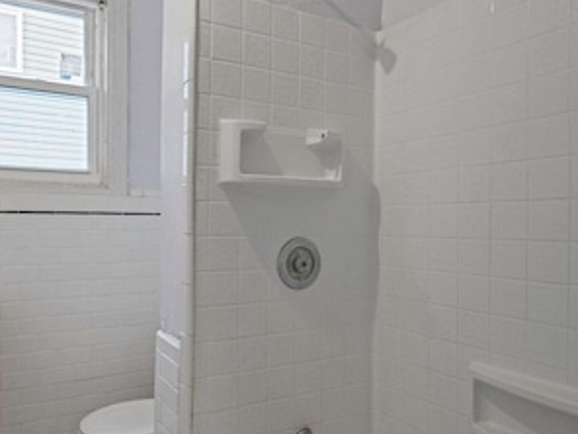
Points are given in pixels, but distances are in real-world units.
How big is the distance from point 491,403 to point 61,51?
7.46ft

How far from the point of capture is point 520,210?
1354 millimetres

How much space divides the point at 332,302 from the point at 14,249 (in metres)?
1.42

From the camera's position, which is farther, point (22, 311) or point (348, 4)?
point (22, 311)

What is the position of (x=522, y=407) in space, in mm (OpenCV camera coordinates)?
(613, 510, 1339)

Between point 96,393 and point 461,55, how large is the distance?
2077mm

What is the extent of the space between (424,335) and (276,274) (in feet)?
1.70

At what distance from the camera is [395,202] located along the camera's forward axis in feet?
5.61

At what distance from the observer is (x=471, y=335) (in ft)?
4.82

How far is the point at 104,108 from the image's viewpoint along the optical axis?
229 centimetres

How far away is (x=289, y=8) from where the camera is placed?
5.18 ft

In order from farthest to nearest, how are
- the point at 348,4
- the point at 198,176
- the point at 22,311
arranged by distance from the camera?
the point at 22,311
the point at 348,4
the point at 198,176

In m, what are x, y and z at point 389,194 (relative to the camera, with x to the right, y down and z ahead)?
(0.34, -0.08, 1.73)

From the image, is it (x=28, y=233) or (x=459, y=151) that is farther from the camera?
(x=28, y=233)

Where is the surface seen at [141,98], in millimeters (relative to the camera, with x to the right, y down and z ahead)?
(-739, -580, 2368)

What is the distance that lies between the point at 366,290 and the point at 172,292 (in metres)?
0.69

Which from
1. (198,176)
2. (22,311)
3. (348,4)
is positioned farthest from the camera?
(22,311)

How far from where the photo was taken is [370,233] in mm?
1771

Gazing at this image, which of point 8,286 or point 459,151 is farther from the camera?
point 8,286

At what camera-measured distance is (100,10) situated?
7.56 feet

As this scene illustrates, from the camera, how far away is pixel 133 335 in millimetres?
2337

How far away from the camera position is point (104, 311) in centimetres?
226

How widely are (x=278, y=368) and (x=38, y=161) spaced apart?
1490 millimetres
